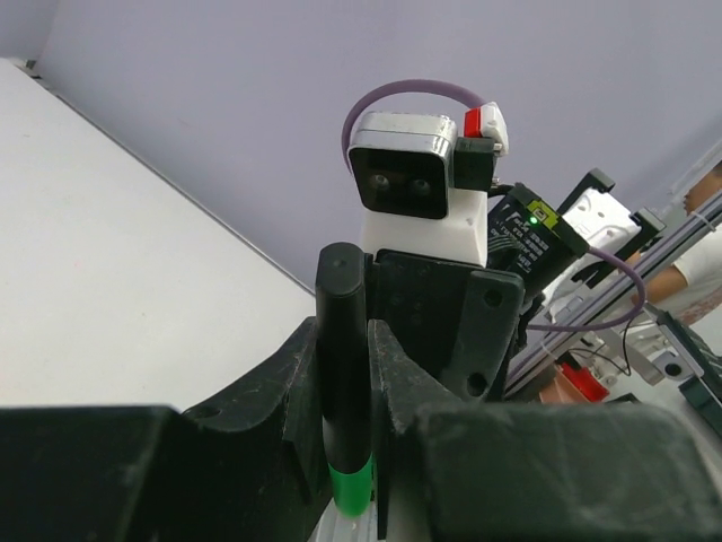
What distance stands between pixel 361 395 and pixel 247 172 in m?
0.724

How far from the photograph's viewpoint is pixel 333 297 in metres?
0.110

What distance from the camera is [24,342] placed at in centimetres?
38.1

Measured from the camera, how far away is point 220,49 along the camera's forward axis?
28.20 inches

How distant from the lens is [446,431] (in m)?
0.033

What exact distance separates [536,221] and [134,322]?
42.7cm

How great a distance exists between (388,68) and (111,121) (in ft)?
1.642

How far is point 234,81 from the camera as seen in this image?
2.404ft

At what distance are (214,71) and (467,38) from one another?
1.351 feet

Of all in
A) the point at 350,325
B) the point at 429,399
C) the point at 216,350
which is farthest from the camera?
the point at 216,350

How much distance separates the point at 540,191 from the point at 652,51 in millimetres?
247

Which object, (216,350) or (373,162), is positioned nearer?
(373,162)

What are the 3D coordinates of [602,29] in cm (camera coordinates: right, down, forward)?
(35.0, -36.3, 64.1)

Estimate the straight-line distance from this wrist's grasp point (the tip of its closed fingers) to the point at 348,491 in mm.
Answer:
59

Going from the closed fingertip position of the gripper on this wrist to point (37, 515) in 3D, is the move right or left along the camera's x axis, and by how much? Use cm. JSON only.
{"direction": "left", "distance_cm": 1.6}

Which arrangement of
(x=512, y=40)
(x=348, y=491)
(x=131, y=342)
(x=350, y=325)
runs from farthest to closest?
(x=512, y=40) > (x=131, y=342) > (x=348, y=491) > (x=350, y=325)

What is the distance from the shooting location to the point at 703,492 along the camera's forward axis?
0.031 metres

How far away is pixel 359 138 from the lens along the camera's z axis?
0.182 metres

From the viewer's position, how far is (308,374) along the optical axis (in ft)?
0.320

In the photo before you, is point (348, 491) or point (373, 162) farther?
point (373, 162)

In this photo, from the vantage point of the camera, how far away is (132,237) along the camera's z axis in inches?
22.80

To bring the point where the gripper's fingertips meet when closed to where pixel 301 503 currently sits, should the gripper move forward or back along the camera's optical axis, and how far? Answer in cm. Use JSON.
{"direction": "back", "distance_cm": 6.1}

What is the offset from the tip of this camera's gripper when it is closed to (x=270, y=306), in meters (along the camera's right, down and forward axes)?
(-0.138, 0.028, 0.528)

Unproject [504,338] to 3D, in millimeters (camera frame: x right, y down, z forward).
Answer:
(55, 24, 173)

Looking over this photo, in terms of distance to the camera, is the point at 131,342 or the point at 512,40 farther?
the point at 512,40

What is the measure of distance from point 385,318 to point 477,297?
0.142ft

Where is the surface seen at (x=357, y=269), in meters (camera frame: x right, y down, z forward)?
(-0.002, -0.002, 0.115)
